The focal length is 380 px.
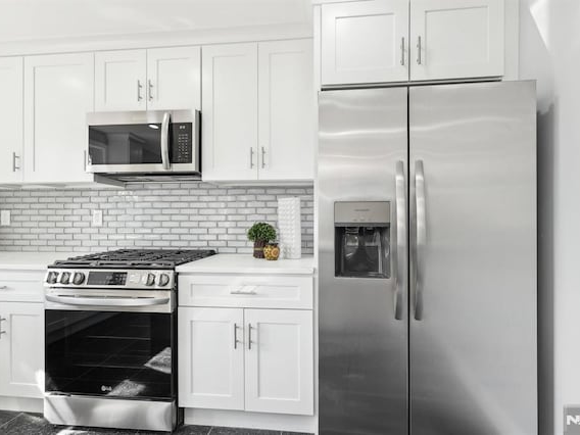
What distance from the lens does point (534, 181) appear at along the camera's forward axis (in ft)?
5.51

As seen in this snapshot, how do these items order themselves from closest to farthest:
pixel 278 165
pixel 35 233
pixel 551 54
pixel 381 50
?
pixel 551 54 → pixel 381 50 → pixel 278 165 → pixel 35 233

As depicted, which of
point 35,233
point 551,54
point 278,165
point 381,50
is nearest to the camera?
point 551,54

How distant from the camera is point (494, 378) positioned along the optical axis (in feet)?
5.61

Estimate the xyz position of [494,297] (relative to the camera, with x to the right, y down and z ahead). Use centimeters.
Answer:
(94, 37, 171)

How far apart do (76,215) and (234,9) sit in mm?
2032

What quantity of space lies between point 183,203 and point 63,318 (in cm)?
110

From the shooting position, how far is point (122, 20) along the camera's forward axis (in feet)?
7.95

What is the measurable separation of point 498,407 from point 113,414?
2067mm

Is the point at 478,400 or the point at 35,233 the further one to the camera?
the point at 35,233

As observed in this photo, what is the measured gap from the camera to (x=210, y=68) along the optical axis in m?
2.56

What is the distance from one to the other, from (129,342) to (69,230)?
1.37 m

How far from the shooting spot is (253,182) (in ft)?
8.62

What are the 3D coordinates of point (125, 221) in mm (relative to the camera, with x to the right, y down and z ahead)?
(-1300, 28, 3045)

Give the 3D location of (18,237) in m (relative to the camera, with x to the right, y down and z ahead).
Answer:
(-2.22, 0.16, 3.19)

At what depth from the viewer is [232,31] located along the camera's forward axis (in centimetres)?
250

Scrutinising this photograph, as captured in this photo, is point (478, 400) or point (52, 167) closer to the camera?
point (478, 400)

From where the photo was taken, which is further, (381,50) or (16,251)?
(16,251)

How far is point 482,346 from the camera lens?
1717 millimetres

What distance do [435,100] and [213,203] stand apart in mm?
1775

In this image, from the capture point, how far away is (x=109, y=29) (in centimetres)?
253

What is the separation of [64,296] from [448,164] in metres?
2.24

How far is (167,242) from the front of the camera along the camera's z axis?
2991 mm
